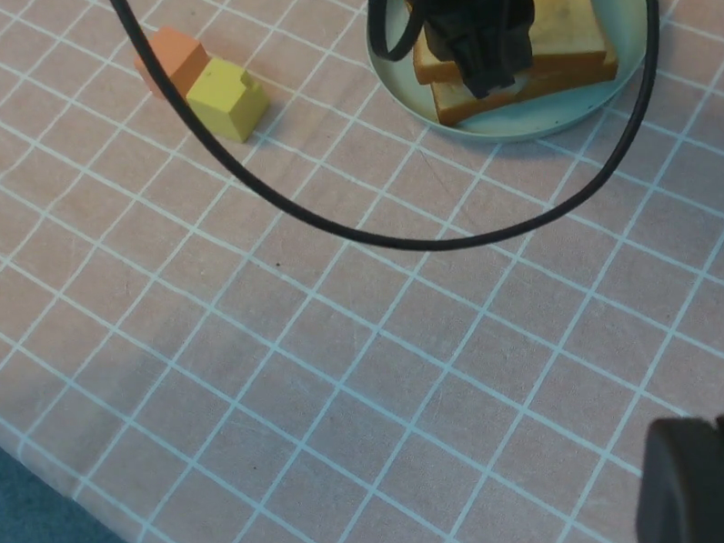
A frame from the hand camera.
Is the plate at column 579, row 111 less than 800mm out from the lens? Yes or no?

yes

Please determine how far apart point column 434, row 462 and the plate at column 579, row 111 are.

239mm

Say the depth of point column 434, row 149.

530mm

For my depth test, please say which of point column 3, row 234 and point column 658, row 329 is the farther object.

point column 3, row 234

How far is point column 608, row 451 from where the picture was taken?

430mm

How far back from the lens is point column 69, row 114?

595mm

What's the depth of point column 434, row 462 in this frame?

443mm

